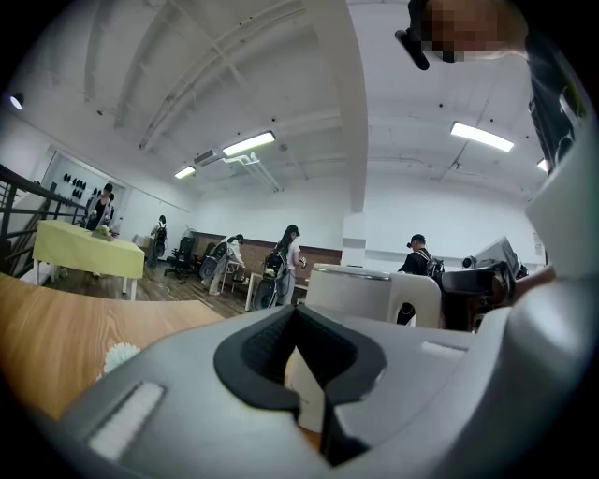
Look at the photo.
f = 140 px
Please tell me the depth of pixel column 341, row 181 as seen from the camera. (Unit: meters) Roughly is fine.
About 3.3 m.
whether pixel column 321, row 116 is farther from the viewer than pixel column 217, row 197
No.
Please report the distance between the lens and pixel column 183, row 186. (Unit: meters) Roughly is fine.
About 4.6 m.
What's the as-the-crow-flies distance from pixel column 357, row 197 to pixel column 398, row 259, in meters? Roughly is fine.
About 1.5 m.
what is distance between pixel column 183, row 186 and pixel column 217, row 197
(Unit: meters) Roughly is fine.
About 1.7 m.
